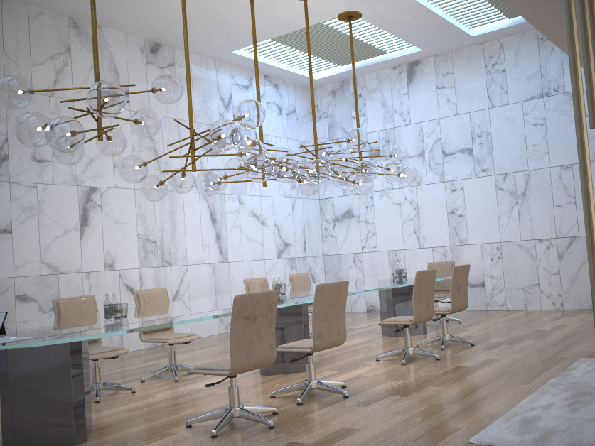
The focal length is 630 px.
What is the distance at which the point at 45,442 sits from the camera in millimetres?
4538

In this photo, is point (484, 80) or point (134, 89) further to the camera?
point (484, 80)

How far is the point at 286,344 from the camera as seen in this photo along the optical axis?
5641mm

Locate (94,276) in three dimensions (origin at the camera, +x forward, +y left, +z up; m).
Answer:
(9.29, 2.94, -0.78)

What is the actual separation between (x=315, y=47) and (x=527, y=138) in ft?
13.8

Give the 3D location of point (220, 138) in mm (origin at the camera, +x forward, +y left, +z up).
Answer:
(5594, 676, 750)

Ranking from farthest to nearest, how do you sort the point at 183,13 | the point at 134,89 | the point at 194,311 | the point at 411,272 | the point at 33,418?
the point at 411,272 > the point at 134,89 > the point at 183,13 > the point at 194,311 > the point at 33,418

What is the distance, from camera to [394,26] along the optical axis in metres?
10.6

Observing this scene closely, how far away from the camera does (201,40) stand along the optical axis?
10678 millimetres

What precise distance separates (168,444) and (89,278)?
530 centimetres

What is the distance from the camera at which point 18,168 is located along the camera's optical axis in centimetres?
852

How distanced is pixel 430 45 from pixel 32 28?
6778 mm

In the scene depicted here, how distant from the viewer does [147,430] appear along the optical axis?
4.83 m

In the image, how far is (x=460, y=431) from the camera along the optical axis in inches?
163

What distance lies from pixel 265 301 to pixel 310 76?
406 centimetres

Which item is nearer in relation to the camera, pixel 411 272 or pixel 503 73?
pixel 503 73

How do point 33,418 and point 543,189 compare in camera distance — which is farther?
point 543,189

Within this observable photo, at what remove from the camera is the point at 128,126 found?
10.0 m

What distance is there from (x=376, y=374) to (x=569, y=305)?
5.90m

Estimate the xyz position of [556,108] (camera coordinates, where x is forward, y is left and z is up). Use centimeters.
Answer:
(1087, -454, 201)

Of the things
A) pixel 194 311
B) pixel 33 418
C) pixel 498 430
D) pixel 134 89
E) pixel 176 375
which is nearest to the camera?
pixel 498 430

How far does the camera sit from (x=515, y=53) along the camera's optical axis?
11311mm

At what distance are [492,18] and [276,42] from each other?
378cm
